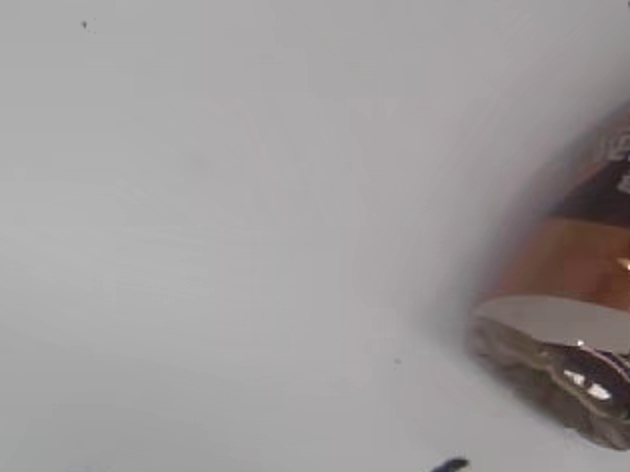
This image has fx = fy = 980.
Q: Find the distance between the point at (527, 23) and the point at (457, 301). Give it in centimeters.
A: 8.9 centimeters
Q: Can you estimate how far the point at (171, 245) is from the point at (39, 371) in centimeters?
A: 5.3 centimeters
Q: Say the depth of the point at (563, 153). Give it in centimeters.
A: 30.9 centimeters
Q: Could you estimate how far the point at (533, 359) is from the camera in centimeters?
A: 25.3 centimeters
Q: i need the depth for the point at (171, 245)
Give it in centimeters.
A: 28.9 centimeters
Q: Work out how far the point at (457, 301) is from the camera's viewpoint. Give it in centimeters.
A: 29.8 centimeters
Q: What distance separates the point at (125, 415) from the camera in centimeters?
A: 28.0 centimeters
